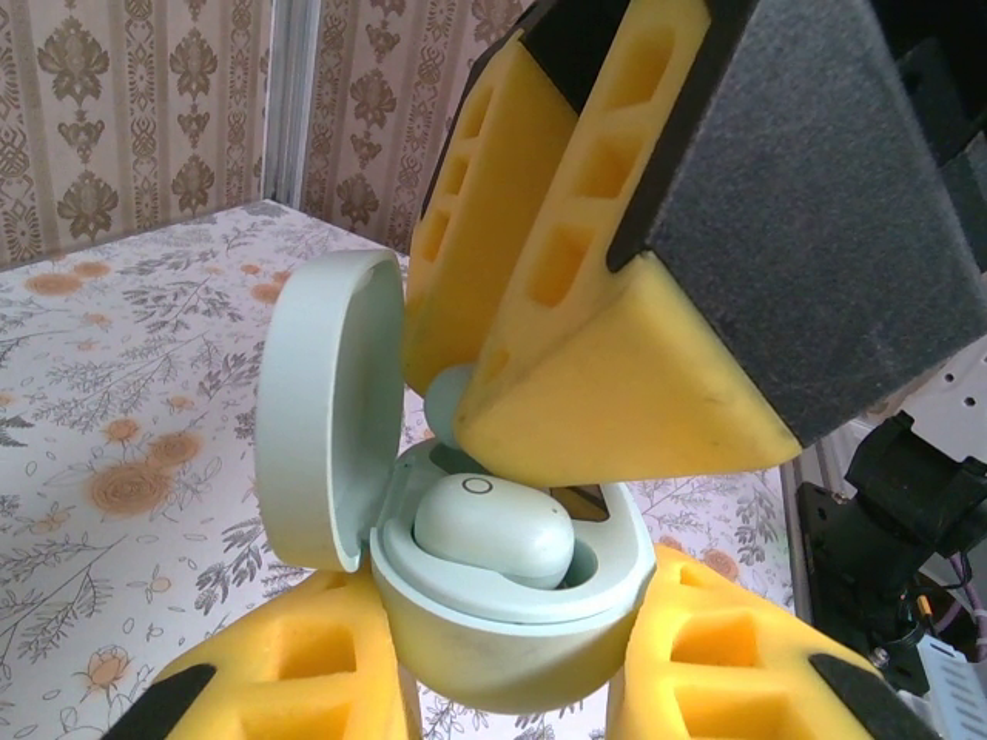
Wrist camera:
1. In a per-half count of items, which half's total, left or right, does the lid near (330, 396) add to?
left
2. Pushed sideways the short way to the frame's border, which border does the lid near (330, 396) hit, right or left?
left
3. To drag a selection box from the center of the earbud near (488, 523) to the center of the lid near (330, 396) in top-origin pixel coordinates, would the y displacement be positive or negative?
negative
4. If rows were numbered upward starting from the bottom edge, which of the lid near (330, 396) or the earbud near (488, 523) would be in a higher-numbered row?
the lid
